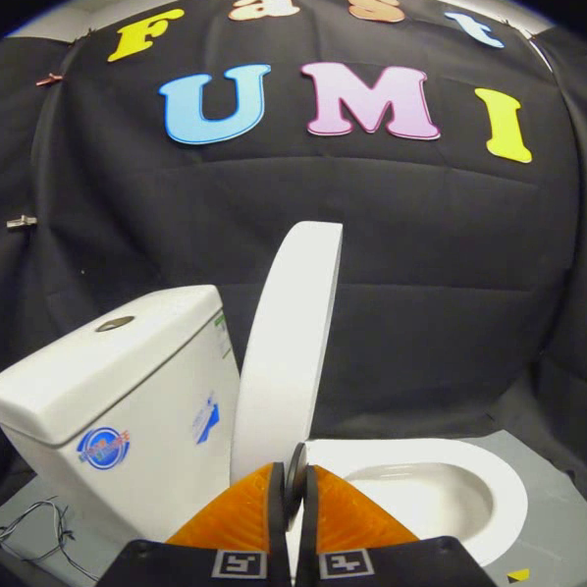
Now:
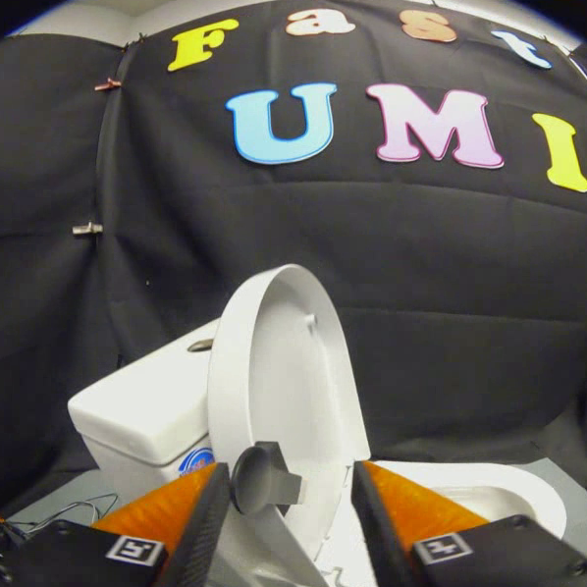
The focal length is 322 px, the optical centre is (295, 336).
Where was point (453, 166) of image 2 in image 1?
[386, 138]
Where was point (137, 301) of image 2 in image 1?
[74, 293]
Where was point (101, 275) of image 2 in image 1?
[36, 268]
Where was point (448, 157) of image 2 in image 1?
[381, 130]
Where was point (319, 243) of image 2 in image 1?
[247, 220]
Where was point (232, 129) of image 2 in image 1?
[163, 113]
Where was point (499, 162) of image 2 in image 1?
[435, 134]
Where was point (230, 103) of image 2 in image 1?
[163, 88]
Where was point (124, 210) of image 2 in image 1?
[57, 200]
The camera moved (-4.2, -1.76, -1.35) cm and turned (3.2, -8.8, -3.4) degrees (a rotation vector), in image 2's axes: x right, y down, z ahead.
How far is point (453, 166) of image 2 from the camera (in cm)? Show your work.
Match in image 1: (386, 138)
Lens distortion: too large to triangulate
Depth by eye ≈ 59.6 cm
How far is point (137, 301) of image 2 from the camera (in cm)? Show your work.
Match in image 1: (74, 293)
Lens distortion: too large to triangulate
Depth by eye ≈ 89.4 cm
